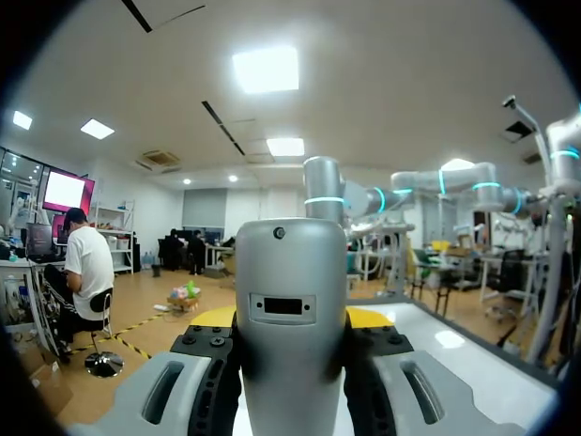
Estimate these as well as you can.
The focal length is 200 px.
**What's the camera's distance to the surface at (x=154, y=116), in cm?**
206.5 cm.

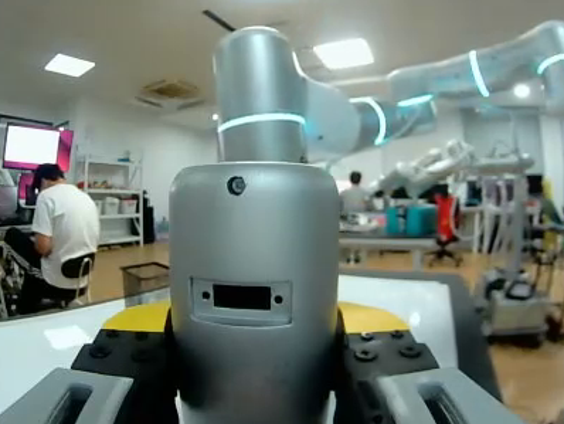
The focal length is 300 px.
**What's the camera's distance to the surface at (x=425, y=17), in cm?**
219.7 cm.

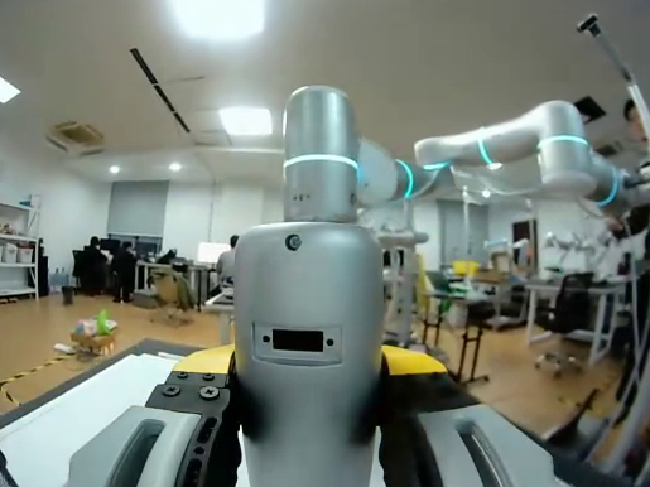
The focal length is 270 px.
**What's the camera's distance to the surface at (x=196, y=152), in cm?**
356.4 cm.

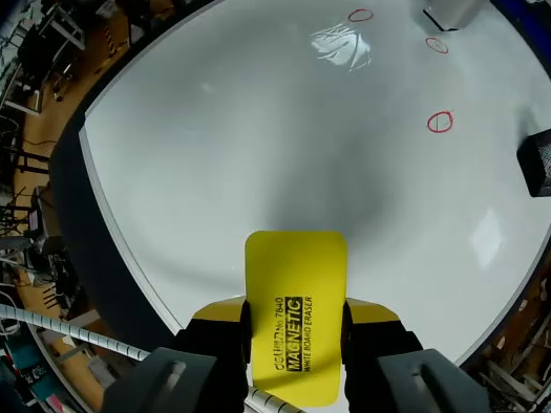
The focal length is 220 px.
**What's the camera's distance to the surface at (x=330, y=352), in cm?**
8.9 cm.

